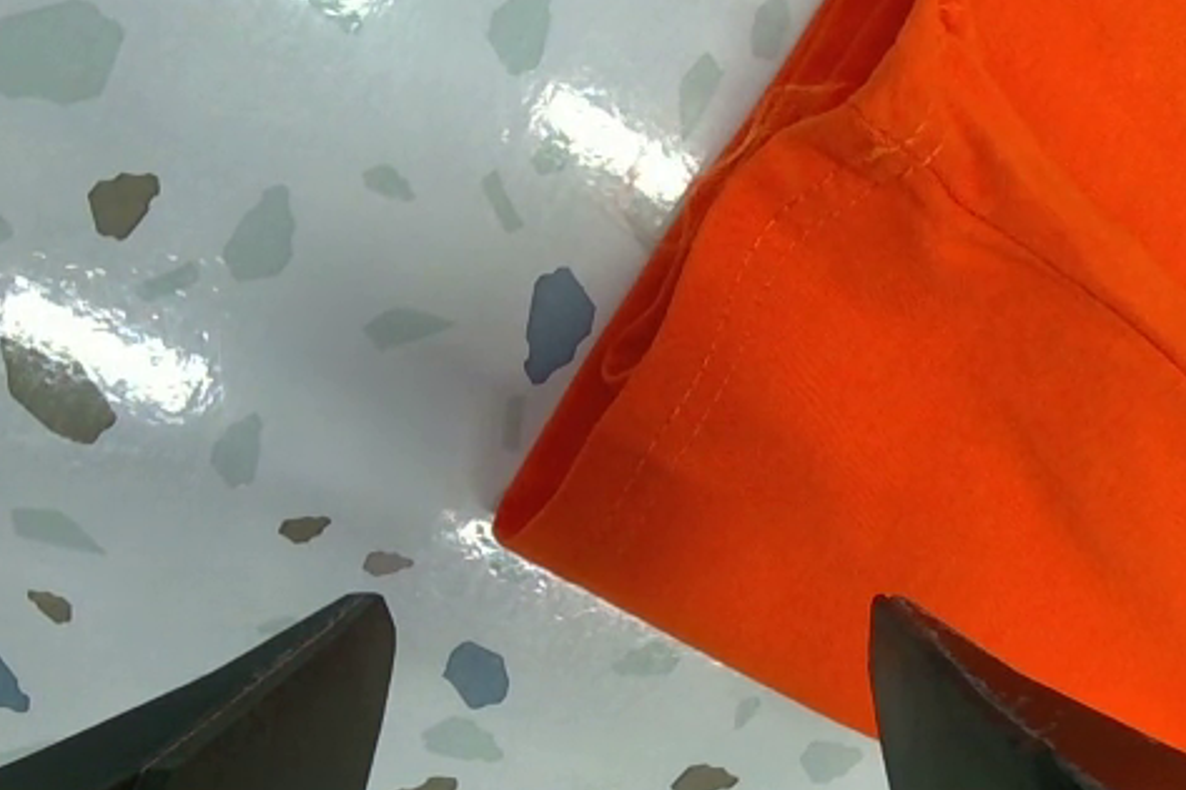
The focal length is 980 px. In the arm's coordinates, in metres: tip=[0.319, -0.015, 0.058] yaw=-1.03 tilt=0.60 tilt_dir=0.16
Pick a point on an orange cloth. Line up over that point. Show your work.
Orange cloth: pixel (1051, 322)
Going straight down, the gripper lands at: (578, 517)
Offset right in the picture ≈ 0.103 m
Offset up in the picture ≈ 0.034 m
Picture right, in the arm's axes = (cos(yaw), sin(yaw)) = (cos(-1.03), sin(-1.03)) = (0.515, -0.857)
Picture up, in the arm's axes = (-sin(yaw), cos(yaw)) = (0.857, 0.515)
Move = offset right * picture right + offset up * picture up = 0.103 * (0.515, -0.857) + 0.034 * (0.857, 0.515) = (0.082, -0.071) m
Target = tip + move = (0.319, -0.015) + (0.082, -0.071) = (0.401, -0.086) m
Distance to move = sqrt(0.082^2 + (-0.071)^2) = 0.108 m
Already lined up (within 0.02 m)? 0.108 >= 0.02, so no
